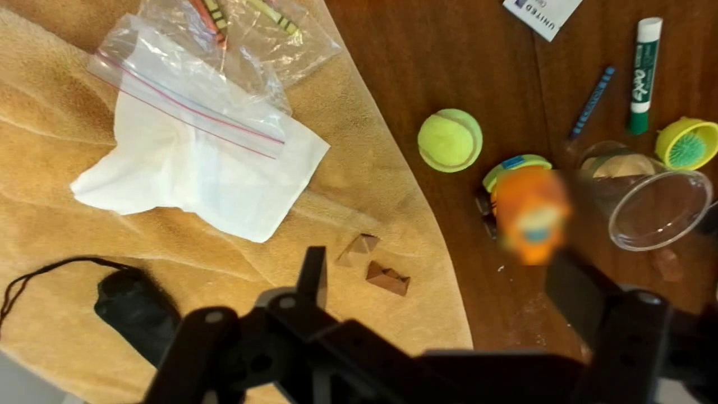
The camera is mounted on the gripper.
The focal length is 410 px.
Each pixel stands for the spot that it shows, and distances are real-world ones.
**Question:** how far away is the point at x=582, y=227 from the point at x=512, y=299
Tell me briefly.
**Answer:** Roughly 15.0 centimetres in a straight line.

**Question:** Checking: how far is the point at x=395, y=188 from my camera right now? Tell me briefly.
**Answer:** 48.0 centimetres from the camera.

**Question:** From this vantage point, how far off is the point at x=426, y=31? Tell me briefly.
**Answer:** 38.4 centimetres from the camera.

**Question:** distance from camera to the point at x=505, y=305? Tell me briefly.
**Answer:** Around 62.3 centimetres.

**Question:** How far is the point at x=512, y=299 from me, looking through this camera? Tell me briefly.
**Answer:** Approximately 61.5 centimetres.

